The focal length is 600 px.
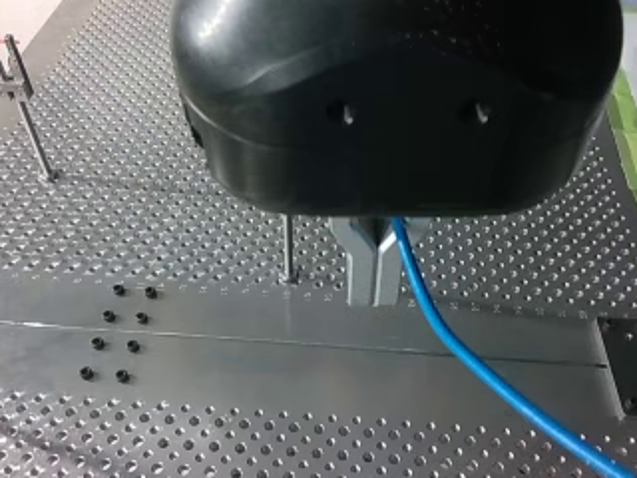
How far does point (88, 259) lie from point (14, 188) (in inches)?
5.77

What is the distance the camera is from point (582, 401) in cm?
50.4

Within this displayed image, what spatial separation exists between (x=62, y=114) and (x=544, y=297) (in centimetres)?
60.3

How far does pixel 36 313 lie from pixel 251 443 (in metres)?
0.237

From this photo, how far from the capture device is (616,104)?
812 millimetres

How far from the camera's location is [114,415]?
0.487 metres

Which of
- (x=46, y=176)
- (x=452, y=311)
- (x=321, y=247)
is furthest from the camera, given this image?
(x=46, y=176)

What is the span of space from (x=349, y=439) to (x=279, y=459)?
5.7 centimetres

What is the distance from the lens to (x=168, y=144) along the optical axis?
2.381 feet

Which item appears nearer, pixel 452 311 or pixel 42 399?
pixel 42 399

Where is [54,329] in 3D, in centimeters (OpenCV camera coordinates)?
(-23.5, 8.1, 54.2)

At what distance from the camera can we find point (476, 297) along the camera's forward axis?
578mm

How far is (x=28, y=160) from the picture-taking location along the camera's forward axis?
0.701m

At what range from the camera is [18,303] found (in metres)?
0.561

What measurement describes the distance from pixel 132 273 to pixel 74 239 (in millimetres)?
80

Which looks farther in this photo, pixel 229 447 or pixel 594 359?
pixel 594 359

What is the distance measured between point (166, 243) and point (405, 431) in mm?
301

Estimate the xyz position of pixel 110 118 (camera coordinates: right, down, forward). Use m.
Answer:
(-0.257, -0.149, 0.758)

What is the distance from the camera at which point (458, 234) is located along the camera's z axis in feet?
2.087

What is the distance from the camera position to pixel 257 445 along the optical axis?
1.547ft

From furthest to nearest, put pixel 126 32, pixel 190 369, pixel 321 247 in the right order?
pixel 126 32, pixel 321 247, pixel 190 369

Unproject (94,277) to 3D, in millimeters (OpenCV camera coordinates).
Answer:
(-215, 37, 584)

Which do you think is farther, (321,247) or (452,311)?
(321,247)
